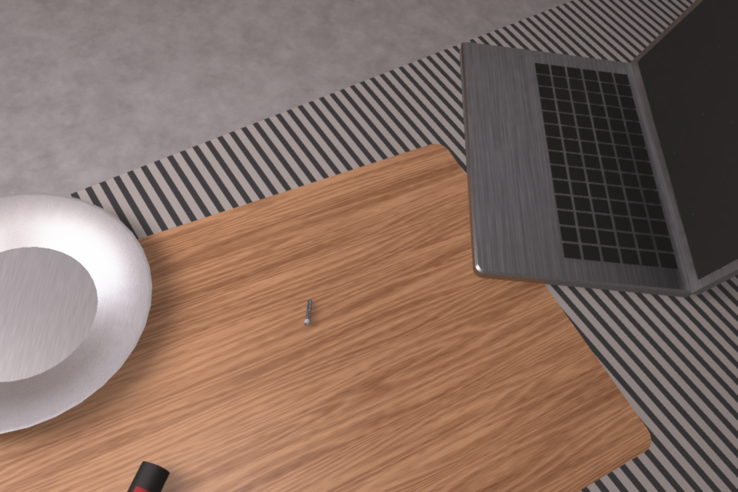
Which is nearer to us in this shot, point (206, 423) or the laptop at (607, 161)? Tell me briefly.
Point (206, 423) is nearer the lens.
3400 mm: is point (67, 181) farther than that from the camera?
nope
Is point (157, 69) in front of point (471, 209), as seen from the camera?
nope
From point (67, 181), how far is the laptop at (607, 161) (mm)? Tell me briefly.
Around 1252 mm.
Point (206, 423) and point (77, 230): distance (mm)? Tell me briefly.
They're about 203 mm apart.
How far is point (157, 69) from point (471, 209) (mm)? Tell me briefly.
Approximately 1350 mm.
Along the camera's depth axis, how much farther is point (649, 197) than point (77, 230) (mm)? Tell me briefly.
104 mm farther.
